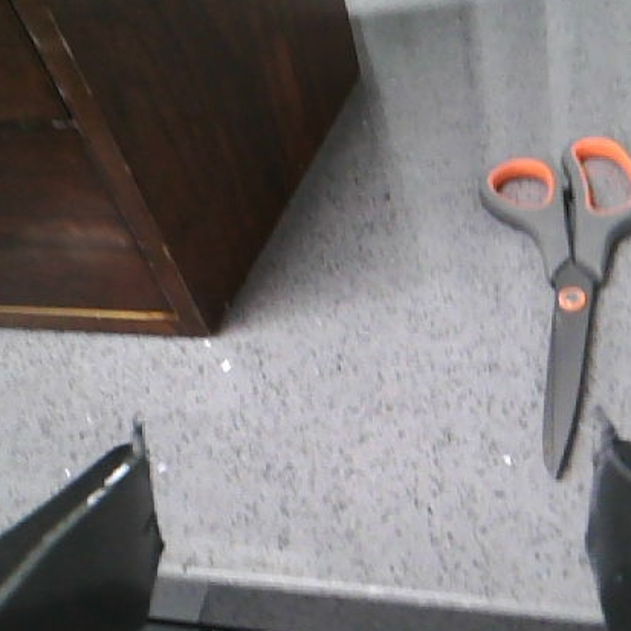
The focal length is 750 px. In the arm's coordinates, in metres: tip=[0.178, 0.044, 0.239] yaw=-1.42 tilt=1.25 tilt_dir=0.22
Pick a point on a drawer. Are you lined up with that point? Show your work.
Drawer: at (0, 216)
Spot straight below the gripper: below the image
Error right in the image ~ -0.169 m
Error up in the image ~ 0.200 m
Image right, in the arm's axes = (cos(yaw), sin(yaw)) = (cos(-1.42), sin(-1.42)) = (0.150, -0.989)
Image up, in the arm's axes = (-sin(yaw), cos(yaw)) = (0.989, 0.150)
Move = error right * image right + error up * image up = -0.169 * (0.150, -0.989) + 0.200 * (0.989, 0.150) = (0.172, 0.197) m
New position = tip + move = (0.178, 0.044) + (0.172, 0.197) = (0.350, 0.241) m
Distance to move = sqrt(0.172**2 + 0.197**2) = 0.262 m
Lined up (within 0.02 m)? 0.262 >= 0.02, so no
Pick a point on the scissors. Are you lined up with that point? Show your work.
Scissors: at (575, 231)
Spot straight below the gripper: below the image
Error right in the image ~ 0.070 m
Error up in the image ~ 0.206 m
Image right, in the arm's axes = (cos(yaw), sin(yaw)) = (cos(-1.42), sin(-1.42)) = (0.150, -0.989)
Image up, in the arm's axes = (-sin(yaw), cos(yaw)) = (0.989, 0.150)
Move = error right * image right + error up * image up = 0.070 * (0.150, -0.989) + 0.206 * (0.989, 0.150) = (0.214, -0.038) m
New position = tip + move = (0.178, 0.044) + (0.214, -0.038) = (0.392, 0.006) m
Distance to move = sqrt(0.214**2 + (-0.038)**2) = 0.217 m
Lined up (within 0.02 m)? 0.217 >= 0.02, so no
